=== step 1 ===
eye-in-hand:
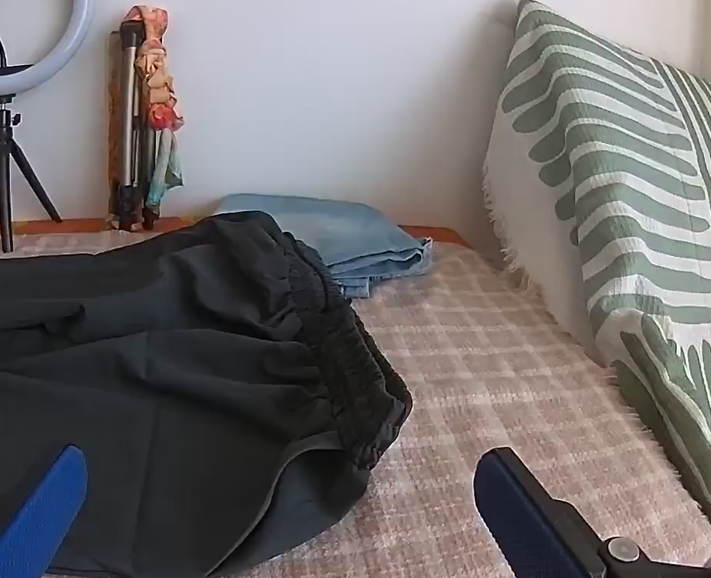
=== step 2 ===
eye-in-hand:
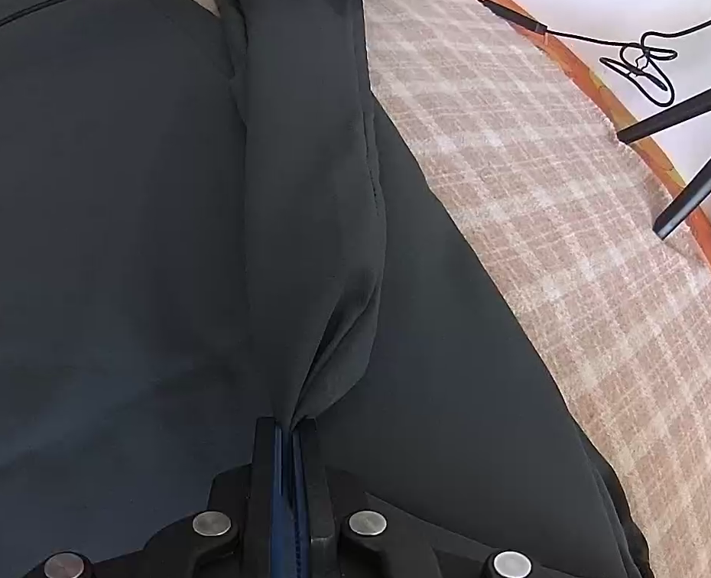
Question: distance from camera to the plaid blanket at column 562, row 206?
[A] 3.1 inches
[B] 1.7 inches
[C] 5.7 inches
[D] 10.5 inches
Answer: [D] 10.5 inches

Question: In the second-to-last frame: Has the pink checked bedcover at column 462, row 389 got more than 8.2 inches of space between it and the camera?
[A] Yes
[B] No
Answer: [A] Yes

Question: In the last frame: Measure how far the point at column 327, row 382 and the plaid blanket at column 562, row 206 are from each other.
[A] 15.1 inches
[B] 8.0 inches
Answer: [B] 8.0 inches

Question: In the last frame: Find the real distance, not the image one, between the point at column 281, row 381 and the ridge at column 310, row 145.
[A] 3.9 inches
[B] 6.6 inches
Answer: [A] 3.9 inches

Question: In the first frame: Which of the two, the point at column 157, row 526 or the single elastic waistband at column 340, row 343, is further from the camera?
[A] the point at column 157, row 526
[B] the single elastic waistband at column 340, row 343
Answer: [B] the single elastic waistband at column 340, row 343

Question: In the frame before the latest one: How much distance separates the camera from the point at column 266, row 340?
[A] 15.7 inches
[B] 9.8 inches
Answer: [A] 15.7 inches

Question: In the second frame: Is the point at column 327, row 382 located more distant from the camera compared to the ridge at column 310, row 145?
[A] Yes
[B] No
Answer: [B] No

